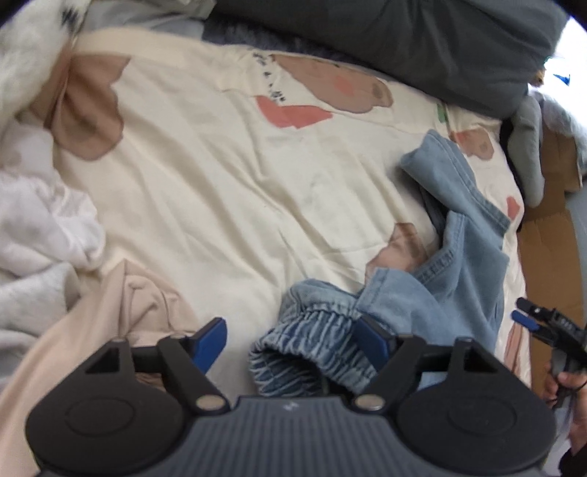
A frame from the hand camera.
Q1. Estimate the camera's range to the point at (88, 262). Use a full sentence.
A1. The z-distance from the camera to the point at (88, 262) is 12.5 centimeters.

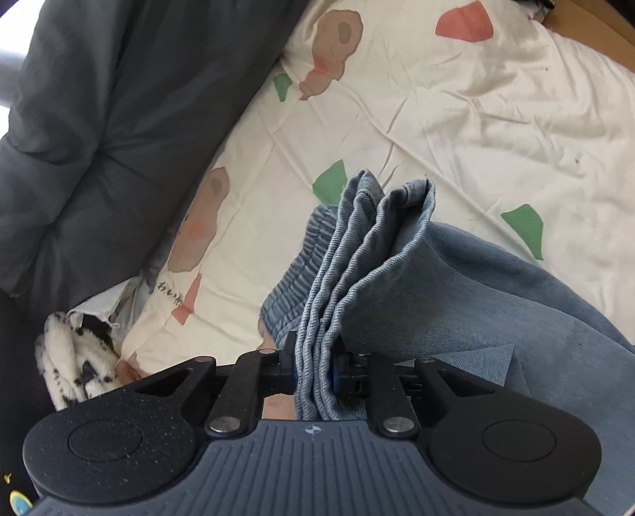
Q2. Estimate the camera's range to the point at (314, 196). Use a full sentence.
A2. The z-distance from the camera to the point at (314, 196) is 33.2 centimeters.

